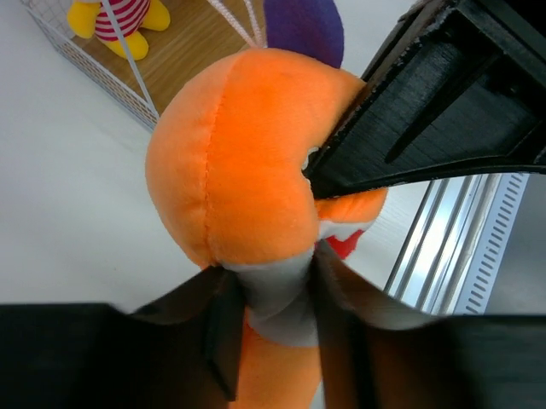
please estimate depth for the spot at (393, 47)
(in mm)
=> Roughly 137mm.
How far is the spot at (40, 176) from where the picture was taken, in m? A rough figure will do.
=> Approximately 0.40m.
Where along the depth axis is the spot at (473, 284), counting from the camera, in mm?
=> Depth: 441mm.
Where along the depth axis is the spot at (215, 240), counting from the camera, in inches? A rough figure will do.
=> Roughly 4in.
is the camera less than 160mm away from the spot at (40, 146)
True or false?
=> false
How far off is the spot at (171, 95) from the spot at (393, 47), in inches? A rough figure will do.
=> approx 14in
